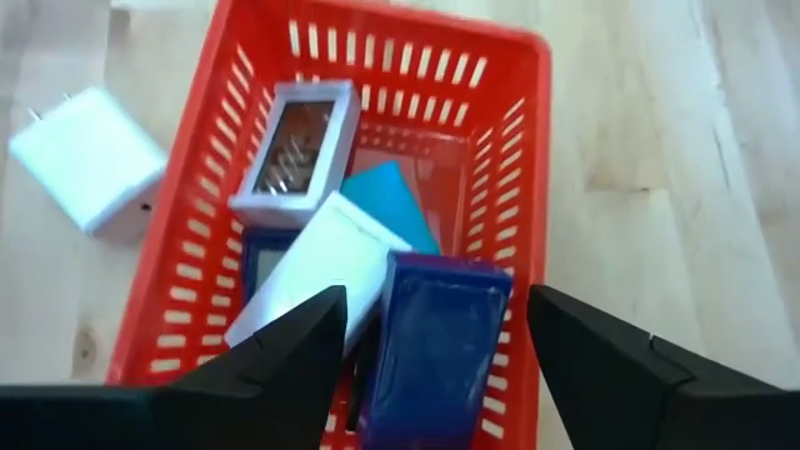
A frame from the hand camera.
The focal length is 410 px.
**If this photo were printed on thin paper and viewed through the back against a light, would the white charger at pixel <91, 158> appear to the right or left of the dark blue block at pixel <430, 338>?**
Right

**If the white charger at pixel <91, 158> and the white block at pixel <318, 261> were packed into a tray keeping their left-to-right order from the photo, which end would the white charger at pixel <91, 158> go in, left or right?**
Left

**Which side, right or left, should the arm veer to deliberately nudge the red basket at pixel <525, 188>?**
Right

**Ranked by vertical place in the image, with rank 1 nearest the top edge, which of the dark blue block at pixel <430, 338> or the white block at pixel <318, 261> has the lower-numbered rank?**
The white block

